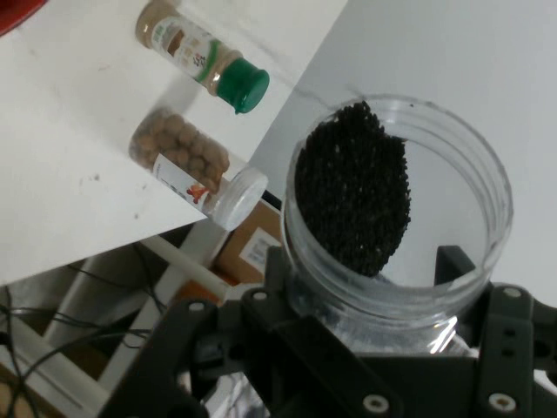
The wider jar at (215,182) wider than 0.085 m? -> no
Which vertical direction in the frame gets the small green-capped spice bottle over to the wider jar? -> down
